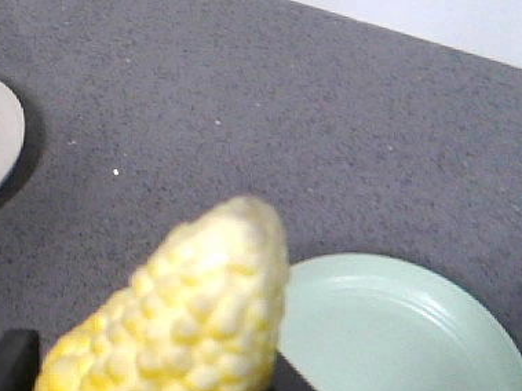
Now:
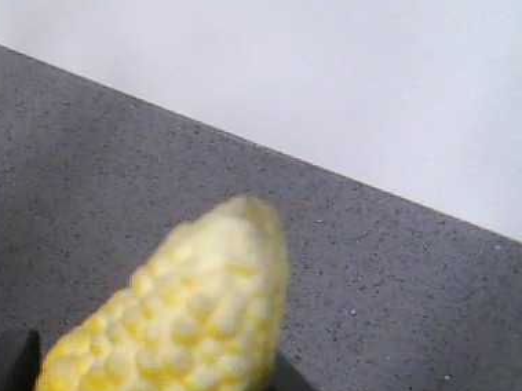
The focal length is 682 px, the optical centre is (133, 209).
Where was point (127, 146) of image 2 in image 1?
[237, 24]
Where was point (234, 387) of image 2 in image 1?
moved
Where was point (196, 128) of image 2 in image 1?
[299, 8]
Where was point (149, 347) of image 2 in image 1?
moved
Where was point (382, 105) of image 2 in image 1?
out of view
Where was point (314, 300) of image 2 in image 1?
[417, 138]
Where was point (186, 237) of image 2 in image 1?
moved
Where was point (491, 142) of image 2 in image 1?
out of view
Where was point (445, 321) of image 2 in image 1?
out of view
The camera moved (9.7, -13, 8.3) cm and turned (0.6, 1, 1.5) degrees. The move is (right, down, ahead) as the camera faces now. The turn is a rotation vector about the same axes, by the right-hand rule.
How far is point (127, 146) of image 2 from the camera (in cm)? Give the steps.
In image 1: (237, 24)
Lens distortion: small
With the camera's turn undone = (237, 24) rotated by (-0.6, -1, -1.5) degrees = (220, 30)
Shift in y = 30 - 146 = -116 px
Pixels from centre = 30 - 209 = -179 px
Depth = (focal length · move down - pixels from centre · move ahead) / shift = (682 · (-13) - (-179) · 8.3) / (-116) = (-8866 - (-1485.7)) / (-116) = -7380.3 / (-116) = 63.6 cm
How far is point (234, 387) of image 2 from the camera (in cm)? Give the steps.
In image 1: it moved, so can't triangulate
Depth by eye ≈ 9.0 cm
